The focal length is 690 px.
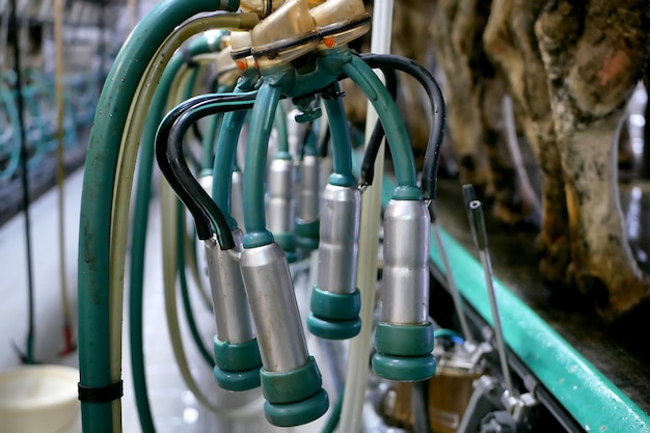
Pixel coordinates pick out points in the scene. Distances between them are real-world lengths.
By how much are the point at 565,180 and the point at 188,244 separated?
3.65 feet

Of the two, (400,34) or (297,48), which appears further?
(400,34)

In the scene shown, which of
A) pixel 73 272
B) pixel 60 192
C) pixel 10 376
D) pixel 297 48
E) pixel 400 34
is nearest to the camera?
pixel 297 48

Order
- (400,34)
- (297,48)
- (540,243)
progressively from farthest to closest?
(400,34), (540,243), (297,48)

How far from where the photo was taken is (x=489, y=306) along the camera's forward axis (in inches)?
56.3

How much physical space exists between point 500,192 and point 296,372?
5.77 feet

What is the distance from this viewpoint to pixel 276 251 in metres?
0.65

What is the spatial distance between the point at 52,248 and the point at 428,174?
261 centimetres

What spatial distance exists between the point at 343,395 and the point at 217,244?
63 centimetres

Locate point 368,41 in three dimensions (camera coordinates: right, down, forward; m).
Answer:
(0.23, -0.96, 3.74)

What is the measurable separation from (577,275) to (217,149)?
100 centimetres

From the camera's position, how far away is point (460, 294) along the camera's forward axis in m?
1.61

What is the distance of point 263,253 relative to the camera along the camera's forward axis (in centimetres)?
64

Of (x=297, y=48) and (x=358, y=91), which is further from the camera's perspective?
(x=358, y=91)

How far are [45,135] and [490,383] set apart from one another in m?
3.97

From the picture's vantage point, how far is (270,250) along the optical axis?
2.12ft

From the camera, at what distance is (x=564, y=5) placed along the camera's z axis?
1.35 metres

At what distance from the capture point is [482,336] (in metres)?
1.45

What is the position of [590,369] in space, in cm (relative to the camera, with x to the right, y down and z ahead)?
(42, 24, 109)

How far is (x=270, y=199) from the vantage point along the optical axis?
53.0 inches

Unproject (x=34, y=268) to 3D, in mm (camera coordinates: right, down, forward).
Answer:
(-1124, 201, 2662)

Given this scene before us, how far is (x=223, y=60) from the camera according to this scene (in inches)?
46.4

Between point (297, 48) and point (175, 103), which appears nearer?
point (297, 48)
